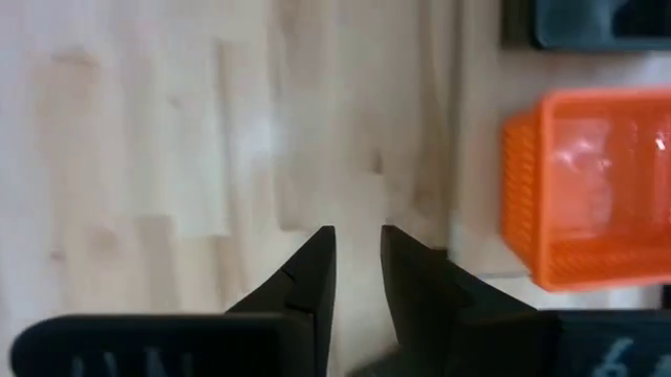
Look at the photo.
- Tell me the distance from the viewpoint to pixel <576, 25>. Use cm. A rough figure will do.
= 23
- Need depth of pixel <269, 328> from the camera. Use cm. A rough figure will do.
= 4
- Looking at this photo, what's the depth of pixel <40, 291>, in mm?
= 269
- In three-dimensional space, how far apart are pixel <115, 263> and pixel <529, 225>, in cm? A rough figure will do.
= 30
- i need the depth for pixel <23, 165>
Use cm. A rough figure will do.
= 26
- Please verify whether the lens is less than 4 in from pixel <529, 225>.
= no
